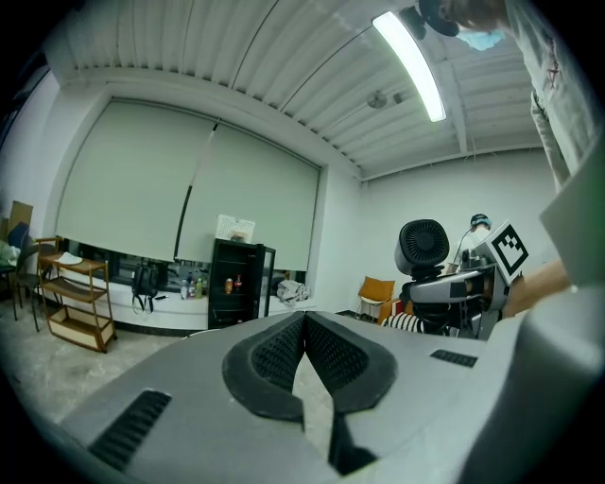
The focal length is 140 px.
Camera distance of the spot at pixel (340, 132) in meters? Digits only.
1.91
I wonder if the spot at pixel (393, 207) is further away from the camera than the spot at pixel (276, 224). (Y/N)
Y
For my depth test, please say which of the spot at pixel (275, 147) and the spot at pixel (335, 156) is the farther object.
spot at pixel (335, 156)
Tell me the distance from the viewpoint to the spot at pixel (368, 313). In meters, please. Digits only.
2.30
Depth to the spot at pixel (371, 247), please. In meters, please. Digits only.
2.55
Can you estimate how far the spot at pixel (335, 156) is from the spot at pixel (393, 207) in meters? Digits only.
1.41
